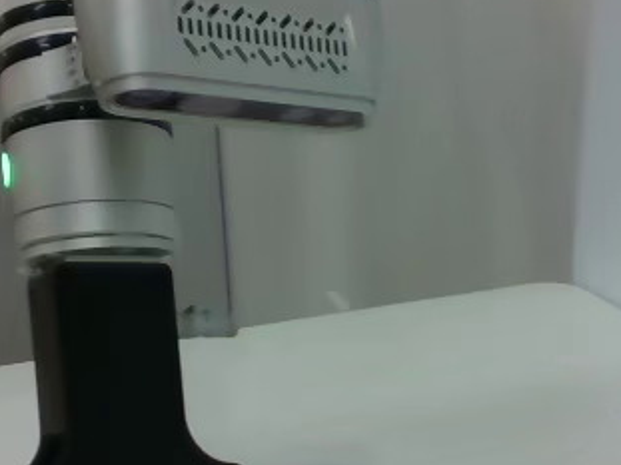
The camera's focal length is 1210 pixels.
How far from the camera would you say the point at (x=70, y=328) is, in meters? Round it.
0.35 meters

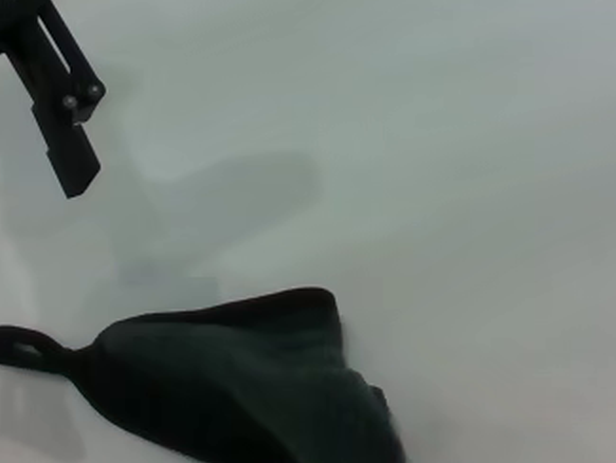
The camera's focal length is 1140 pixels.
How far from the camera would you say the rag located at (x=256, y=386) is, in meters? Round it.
0.39 meters

